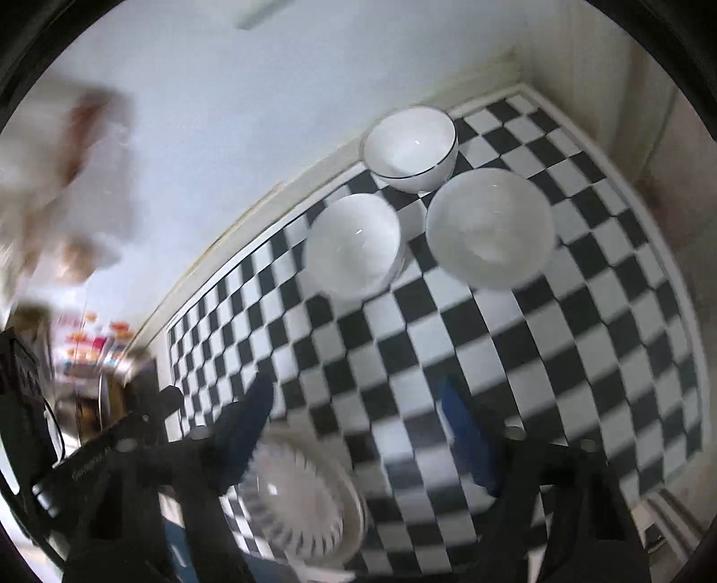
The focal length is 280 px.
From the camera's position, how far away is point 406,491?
233mm

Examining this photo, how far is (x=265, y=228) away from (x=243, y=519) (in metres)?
0.485

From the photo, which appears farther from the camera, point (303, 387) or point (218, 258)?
point (218, 258)

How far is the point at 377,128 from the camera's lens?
0.272m

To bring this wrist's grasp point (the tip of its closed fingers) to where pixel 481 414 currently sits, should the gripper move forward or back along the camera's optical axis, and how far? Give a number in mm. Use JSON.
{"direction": "back", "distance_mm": 47}

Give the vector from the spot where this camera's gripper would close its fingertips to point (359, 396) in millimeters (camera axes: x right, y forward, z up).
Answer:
(1, 151, -60)

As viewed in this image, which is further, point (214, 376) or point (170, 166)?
point (214, 376)

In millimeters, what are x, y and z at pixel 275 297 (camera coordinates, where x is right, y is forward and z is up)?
(-110, 363, 9)

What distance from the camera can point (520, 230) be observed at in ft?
0.660

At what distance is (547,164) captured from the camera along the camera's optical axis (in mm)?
224

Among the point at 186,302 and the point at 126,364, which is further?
the point at 126,364

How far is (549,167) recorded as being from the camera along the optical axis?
221 millimetres

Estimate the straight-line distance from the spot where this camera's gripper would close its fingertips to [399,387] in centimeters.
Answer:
14.5

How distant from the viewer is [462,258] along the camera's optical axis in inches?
8.71

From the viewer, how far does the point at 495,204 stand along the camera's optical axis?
21.2 cm

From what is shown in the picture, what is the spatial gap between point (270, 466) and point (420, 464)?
0.621 feet

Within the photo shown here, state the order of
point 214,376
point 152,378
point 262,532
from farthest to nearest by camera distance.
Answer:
1. point 152,378
2. point 214,376
3. point 262,532

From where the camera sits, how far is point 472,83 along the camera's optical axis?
250 mm

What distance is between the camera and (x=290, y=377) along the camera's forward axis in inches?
12.94

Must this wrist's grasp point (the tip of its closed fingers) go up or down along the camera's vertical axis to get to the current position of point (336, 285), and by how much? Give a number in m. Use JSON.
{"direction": "up", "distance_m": 0.055}

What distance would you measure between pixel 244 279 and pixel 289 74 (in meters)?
0.299

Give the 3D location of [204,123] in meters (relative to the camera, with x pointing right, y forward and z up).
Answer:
(-0.166, 0.220, 0.196)

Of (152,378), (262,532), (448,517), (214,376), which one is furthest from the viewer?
(152,378)

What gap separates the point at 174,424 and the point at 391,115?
0.678 m

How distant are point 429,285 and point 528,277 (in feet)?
0.335

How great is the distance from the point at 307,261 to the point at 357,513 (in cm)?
26.5

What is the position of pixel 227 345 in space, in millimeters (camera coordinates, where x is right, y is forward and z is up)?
(-204, 400, -65)
